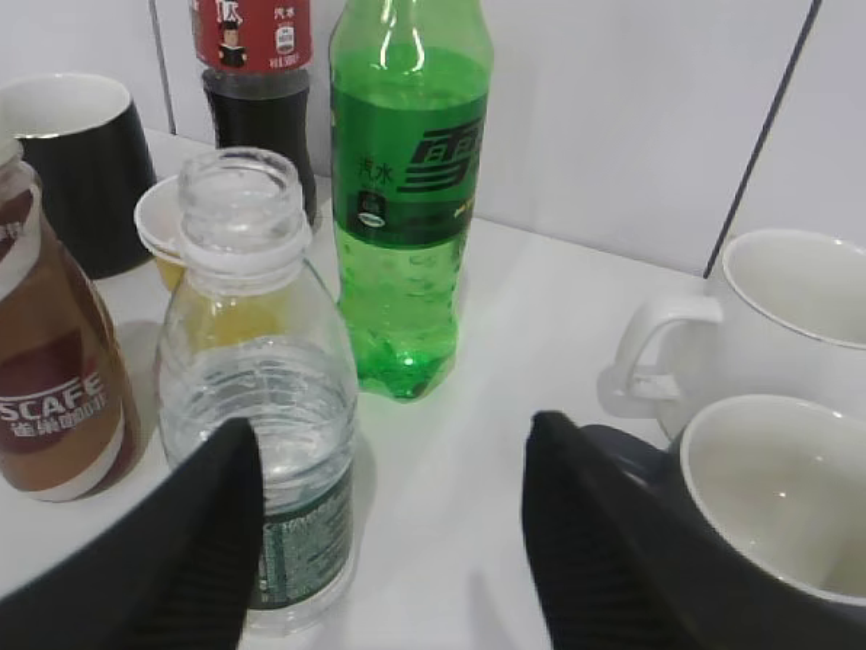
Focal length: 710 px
If the gripper were to line up with the cup at pixel 86,167, would it shift left or right? -> To grasp the cup at pixel 86,167, the jaws have to slide left.
What's the distance from my viewpoint to the cup at pixel 86,167? -> Relative to the camera, the cup at pixel 86,167 sits at a depth of 36.5cm.
